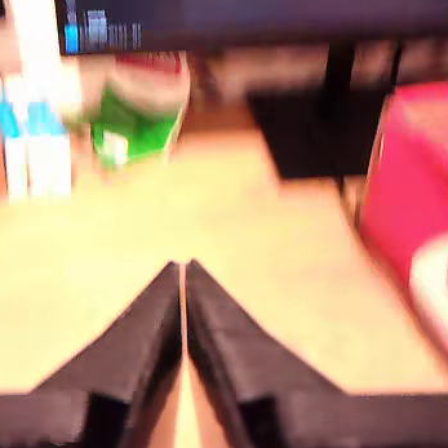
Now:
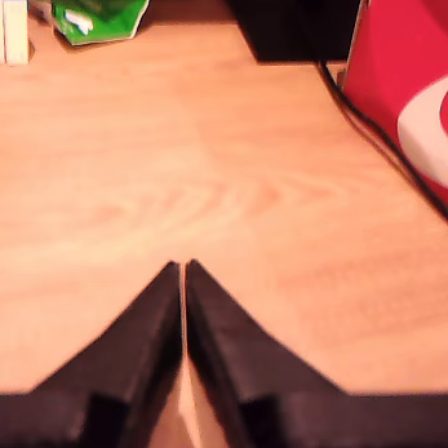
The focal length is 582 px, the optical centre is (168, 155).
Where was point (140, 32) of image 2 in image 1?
[171, 151]
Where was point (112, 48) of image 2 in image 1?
[147, 169]
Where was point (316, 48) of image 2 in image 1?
[337, 163]
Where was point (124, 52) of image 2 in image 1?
[158, 174]
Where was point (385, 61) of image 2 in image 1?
[397, 206]
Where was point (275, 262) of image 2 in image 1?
hidden
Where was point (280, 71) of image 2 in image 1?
[303, 197]
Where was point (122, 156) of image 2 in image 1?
hidden
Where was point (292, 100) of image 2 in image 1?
[313, 228]
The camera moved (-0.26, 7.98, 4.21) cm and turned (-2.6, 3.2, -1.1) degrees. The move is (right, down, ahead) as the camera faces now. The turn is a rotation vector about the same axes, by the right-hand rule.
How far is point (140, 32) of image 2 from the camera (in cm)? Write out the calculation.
Match in image 1: (171, 151)
Lens distortion: small
Corrected for the turn = (171, 151) rotated by (2.6, -3.2, 1.1) degrees = (139, 124)
Disparity in y = 124 - 32 = 92 px
Pixels from centre = 124 - 155 = -31 px
Depth = (focal length · move down - pixels from centre · move ahead) / disparity = (582 · 7.98 - (-31) · 4.21) / 92 = (4644.36 - (-130.51)) / 92 = 4774.87 / 92 = 51.9 cm
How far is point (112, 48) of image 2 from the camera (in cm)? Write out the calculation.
Match in image 1: (147, 169)
Lens distortion: small
Corrected for the turn = (147, 169) rotated by (2.6, -3.2, 1.1) degrees = (114, 142)
Disparity in y = 142 - 48 = 94 px
Pixels from centre = 142 - 155 = -13 px
Depth = (focal length · move down - pixels from centre · move ahead) / disparity = (582 · 7.98 - (-13) · 4.21) / 94 = (4644.36 - (-54.73)) / 94 = 4699.09 / 94 = 50.0 cm
